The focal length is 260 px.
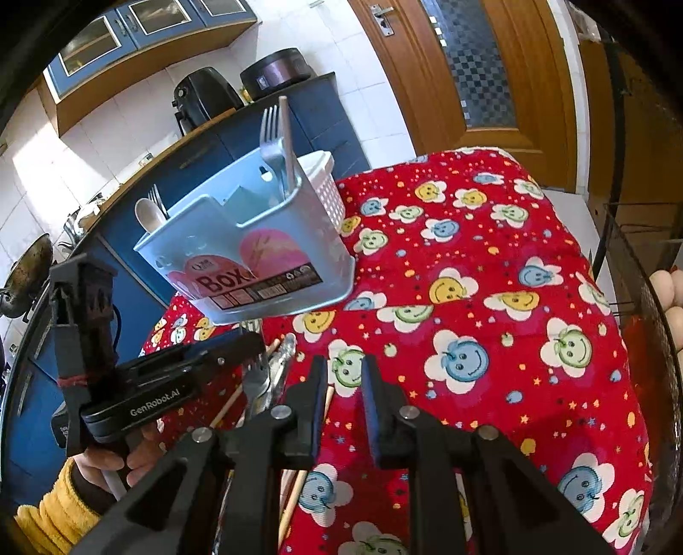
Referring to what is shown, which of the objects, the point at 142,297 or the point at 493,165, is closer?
the point at 493,165

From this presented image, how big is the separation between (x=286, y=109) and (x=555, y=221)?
0.862 feet

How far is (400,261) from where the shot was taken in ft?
0.778

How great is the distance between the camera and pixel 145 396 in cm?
10.5

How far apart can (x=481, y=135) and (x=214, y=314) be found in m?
1.303

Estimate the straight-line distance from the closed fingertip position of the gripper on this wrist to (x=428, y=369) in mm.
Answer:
56

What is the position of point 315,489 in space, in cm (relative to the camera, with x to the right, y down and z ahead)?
(-1.6, 11.7, 12.7)

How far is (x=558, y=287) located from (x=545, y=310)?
26 millimetres

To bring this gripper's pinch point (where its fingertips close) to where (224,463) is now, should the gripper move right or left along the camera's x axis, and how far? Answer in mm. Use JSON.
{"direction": "left", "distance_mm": 38}

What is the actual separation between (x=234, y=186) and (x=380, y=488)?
0.262 metres

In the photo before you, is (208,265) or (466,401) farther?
(208,265)

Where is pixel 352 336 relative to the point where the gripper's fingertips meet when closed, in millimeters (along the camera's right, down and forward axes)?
(6, -8, 54)

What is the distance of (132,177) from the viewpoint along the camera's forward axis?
451mm

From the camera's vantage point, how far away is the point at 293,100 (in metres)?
0.855

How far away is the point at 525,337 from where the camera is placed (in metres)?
0.130

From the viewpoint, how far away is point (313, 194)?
20.7 centimetres

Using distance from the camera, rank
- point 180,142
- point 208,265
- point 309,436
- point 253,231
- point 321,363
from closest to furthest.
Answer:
point 309,436
point 321,363
point 253,231
point 208,265
point 180,142

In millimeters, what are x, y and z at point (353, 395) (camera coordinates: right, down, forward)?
(7, 64, 162)

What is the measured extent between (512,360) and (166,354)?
10.23 inches

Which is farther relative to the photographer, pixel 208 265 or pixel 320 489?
pixel 208 265

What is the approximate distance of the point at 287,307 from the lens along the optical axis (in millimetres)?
246

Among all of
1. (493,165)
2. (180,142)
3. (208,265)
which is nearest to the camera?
(208,265)

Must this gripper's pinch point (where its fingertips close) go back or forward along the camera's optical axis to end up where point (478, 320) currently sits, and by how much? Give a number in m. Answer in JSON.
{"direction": "forward", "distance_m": 0.019}

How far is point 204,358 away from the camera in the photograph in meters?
0.153

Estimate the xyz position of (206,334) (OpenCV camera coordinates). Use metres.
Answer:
(-0.151, 0.043, 0.262)

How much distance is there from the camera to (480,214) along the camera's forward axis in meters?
0.225

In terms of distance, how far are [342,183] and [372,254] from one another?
0.162 metres
